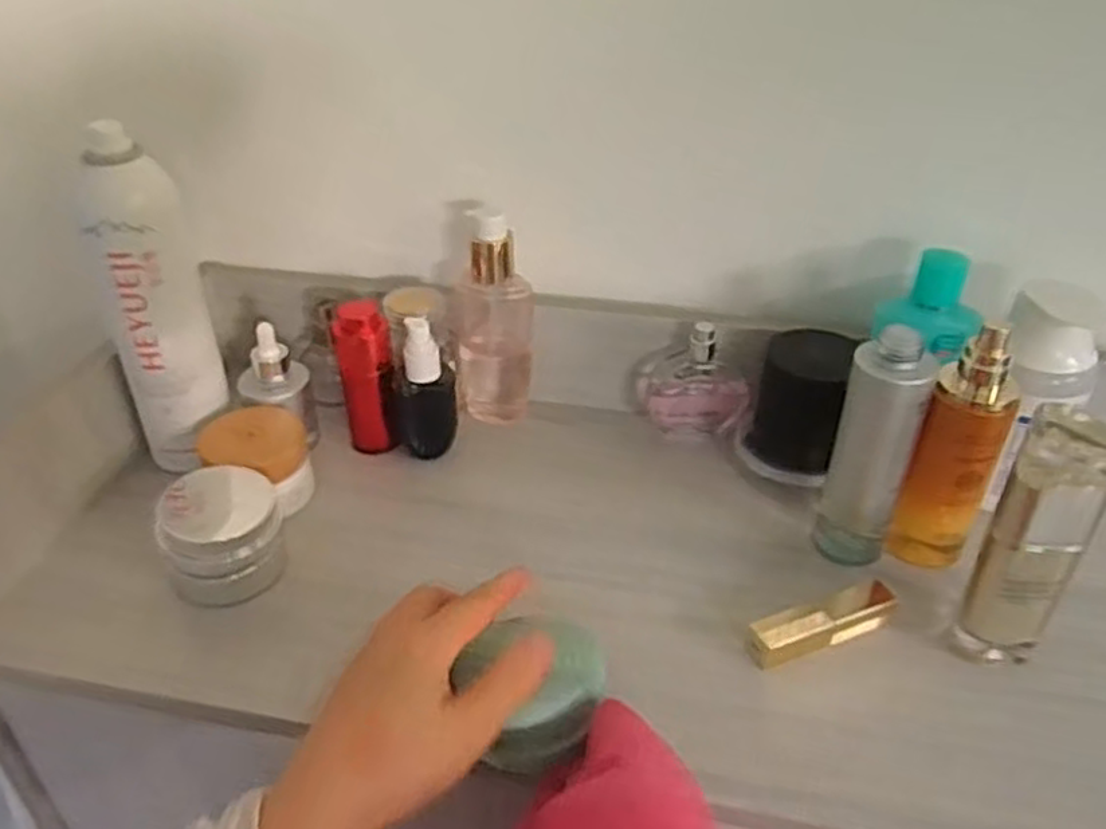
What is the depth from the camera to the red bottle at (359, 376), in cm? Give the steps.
Edge pixels: (356, 299), (376, 455)
Real size across the line of sight: about 10.7 cm
Size in pixels = sqrt((376 - 356)^2 + (455 - 299)^2) = 157 px
Focal length: about 870 px
Distance = focal length * real size / size in pixels = 870 * 10.7 / 157 = 59.3 cm
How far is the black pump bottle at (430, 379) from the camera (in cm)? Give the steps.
Edge pixels: (422, 316), (429, 460)
Real size across the line of sight: about 9.4 cm
Size in pixels = sqrt((429 - 422)^2 + (460 - 316)^2) = 144 px
Distance = focal length * real size / size in pixels = 870 * 9.4 / 144 = 56.8 cm
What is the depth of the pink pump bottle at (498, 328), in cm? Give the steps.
Edge pixels: (494, 209), (494, 424)
Real size across the line of sight: about 14.9 cm
Size in pixels = 424 - 209 = 215 px
Distance = focal length * real size / size in pixels = 870 * 14.9 / 215 = 60.3 cm
